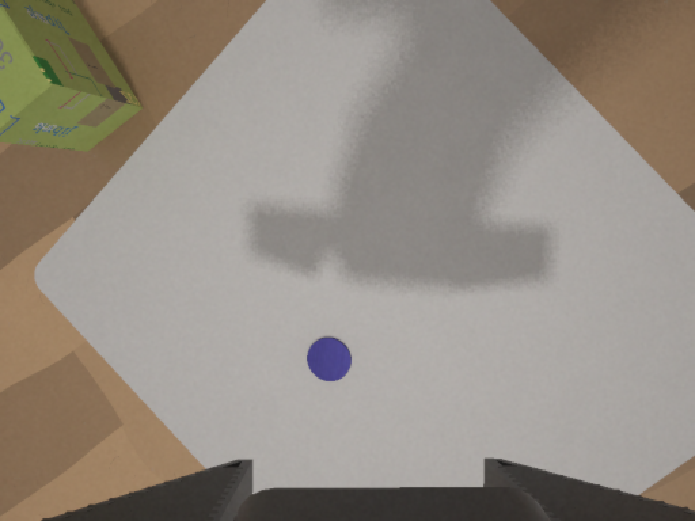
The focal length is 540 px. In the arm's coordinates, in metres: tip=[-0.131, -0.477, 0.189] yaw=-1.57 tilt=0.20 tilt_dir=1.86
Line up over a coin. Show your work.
Coin: at (329, 358)
Where the gripper would land: (401, 345)
Error right in the picture ≈ -0.038 m
Error up in the picture ≈ -0.009 m
Picture right, in the arm's axes = (cos(yaw), sin(yaw)) = (cos(-1.57), sin(-1.57)) = (0.001, -1.000)
Picture up, in the arm's axes = (-sin(yaw), cos(yaw)) = (1.000, 0.001)
Move = error right · picture right + error up · picture up = -0.038 · (0.001, -1.000) + (-0.009) · (1.000, 0.001) = (-0.009, 0.038) m
Goal = tip + move = (-0.131, -0.477) + (-0.009, 0.038) = (-0.140, -0.439) m
Length of the move = √((-0.009)² + 0.038²) = 0.039 m
Lined up before the move (within 0.02 m)? 0.039 ≥ 0.02, so no
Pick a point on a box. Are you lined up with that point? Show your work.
Box: at (57, 78)
Where the gripper would land: (401, 345)
Error right in the picture ≈ -0.141 m
Error up in the picture ≈ 0.125 m
Picture right, in the arm's axes = (cos(yaw), sin(yaw)) = (cos(-1.57), sin(-1.57)) = (0.001, -1.000)
Picture up, in the arm's axes = (-sin(yaw), cos(yaw)) = (1.000, 0.001)
Move = error right · picture right + error up · picture up = -0.141 · (0.001, -1.000) + 0.125 · (1.000, 0.001) = (0.125, 0.141) m
Goal = tip + move = (-0.131, -0.477) + (0.125, 0.141) = (-0.006, -0.336) m
Length of the move = √(0.125² + 0.141²) = 0.188 m
Lined up (within 0.02 m)? 0.188 ≥ 0.02, so no
